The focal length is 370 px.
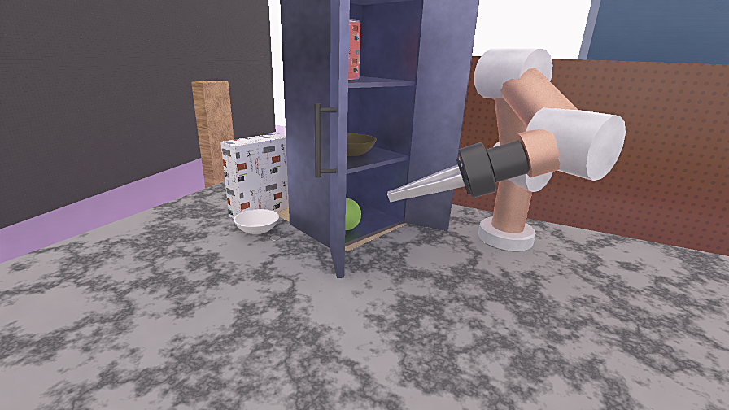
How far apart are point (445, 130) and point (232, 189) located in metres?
0.517

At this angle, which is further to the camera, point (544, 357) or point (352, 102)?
point (352, 102)

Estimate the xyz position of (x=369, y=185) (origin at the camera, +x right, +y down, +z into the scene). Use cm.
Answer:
(1.4, -5.1, 98.6)

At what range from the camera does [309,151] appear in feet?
2.517

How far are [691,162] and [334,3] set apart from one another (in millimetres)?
1109

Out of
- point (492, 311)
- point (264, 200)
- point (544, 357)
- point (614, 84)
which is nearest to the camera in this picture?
point (544, 357)

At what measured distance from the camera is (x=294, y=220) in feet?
2.891

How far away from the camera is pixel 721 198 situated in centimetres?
105.0

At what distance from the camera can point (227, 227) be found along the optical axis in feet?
2.865

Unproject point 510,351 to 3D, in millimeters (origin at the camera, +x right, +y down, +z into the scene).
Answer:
(211, 213, 532)

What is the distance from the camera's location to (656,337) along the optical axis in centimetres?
57.3

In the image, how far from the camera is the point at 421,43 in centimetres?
77.4

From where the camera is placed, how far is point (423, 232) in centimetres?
88.9

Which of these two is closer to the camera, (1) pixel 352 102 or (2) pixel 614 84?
(1) pixel 352 102

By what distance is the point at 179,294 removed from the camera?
627 mm

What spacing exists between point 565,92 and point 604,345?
32.92 inches

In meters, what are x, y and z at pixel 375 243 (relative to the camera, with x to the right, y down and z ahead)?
(0.025, 0.087, 0.825)

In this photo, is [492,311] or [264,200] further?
[264,200]

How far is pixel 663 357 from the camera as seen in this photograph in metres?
0.533

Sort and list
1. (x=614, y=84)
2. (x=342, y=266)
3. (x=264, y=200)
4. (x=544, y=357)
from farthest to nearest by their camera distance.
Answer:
(x=614, y=84) → (x=264, y=200) → (x=342, y=266) → (x=544, y=357)

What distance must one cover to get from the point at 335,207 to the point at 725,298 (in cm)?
73.5

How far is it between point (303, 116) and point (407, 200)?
0.325m

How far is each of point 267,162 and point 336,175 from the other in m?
0.335
